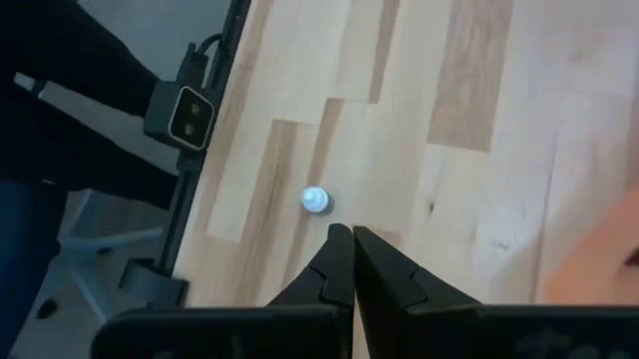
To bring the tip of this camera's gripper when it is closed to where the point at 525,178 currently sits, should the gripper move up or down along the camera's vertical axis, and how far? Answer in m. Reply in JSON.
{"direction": "up", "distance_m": 0.023}

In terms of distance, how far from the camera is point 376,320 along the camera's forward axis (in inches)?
2.98

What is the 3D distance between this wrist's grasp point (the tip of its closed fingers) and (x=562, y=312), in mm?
76

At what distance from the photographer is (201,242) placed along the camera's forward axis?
27.8 centimetres

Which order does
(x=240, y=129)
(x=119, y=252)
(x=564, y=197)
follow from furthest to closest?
(x=119, y=252) > (x=240, y=129) > (x=564, y=197)

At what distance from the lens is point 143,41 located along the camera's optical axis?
1354mm

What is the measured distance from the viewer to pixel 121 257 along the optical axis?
116.4 centimetres

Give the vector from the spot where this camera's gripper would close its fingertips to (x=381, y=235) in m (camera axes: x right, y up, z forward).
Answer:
(0.036, -0.022, 0.140)

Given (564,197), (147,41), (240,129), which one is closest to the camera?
(564,197)

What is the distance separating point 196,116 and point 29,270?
73.5 centimetres

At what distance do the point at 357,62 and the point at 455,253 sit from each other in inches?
6.90

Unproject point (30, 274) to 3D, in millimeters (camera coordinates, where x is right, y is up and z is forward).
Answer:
(-641, -201, 709)

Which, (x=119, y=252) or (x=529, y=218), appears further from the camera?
(x=119, y=252)

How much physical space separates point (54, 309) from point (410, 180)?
153.7 cm

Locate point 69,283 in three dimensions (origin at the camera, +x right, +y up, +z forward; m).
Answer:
(-0.960, -0.382, 1.226)

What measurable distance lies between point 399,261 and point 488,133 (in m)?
0.21

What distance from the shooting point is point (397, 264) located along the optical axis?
0.08 meters

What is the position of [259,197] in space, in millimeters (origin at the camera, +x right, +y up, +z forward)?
(-52, -12, 275)

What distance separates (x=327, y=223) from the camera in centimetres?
25.9

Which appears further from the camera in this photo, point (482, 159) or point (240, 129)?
point (240, 129)

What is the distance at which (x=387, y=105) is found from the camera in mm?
267

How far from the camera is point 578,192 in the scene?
227 mm

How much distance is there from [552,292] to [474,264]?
0.05 meters

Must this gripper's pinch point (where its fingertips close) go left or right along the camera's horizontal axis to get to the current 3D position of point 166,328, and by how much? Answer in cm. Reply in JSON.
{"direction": "left", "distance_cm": 2.8}

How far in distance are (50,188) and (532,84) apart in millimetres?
937

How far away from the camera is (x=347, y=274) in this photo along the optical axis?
0.07 metres
